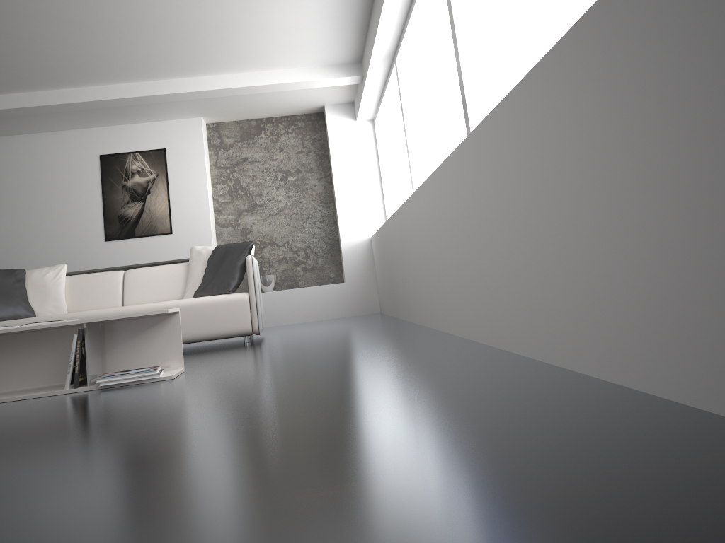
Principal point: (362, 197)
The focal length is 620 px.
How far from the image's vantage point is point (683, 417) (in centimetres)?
113

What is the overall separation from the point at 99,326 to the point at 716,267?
2.78m

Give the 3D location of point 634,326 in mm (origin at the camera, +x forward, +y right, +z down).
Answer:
(1389, 605, 289)

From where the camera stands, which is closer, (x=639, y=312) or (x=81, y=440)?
(x=639, y=312)

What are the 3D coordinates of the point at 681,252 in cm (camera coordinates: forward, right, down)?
(118, 60, 11)

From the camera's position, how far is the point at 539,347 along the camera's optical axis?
2013mm

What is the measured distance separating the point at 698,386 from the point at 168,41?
4.84m

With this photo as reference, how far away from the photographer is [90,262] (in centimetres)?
696

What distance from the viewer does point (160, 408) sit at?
2010 mm

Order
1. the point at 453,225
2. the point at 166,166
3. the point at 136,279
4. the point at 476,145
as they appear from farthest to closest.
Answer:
the point at 166,166 > the point at 136,279 > the point at 453,225 > the point at 476,145

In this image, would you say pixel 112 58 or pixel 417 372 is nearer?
pixel 417 372

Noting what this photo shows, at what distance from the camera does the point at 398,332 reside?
3.90 metres

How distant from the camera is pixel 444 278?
11.1 ft

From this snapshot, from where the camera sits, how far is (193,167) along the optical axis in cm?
721

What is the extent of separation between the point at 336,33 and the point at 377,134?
2.11m

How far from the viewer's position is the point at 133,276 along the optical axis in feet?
17.2

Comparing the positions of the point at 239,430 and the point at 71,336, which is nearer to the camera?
the point at 239,430

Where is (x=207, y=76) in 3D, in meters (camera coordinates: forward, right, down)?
(6.02, -1.50, -1.16)

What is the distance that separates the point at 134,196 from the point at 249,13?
319cm

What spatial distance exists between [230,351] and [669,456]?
344 centimetres

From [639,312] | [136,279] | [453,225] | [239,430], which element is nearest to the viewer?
[639,312]

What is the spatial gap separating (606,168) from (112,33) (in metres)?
4.44

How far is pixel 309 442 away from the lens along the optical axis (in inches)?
51.0
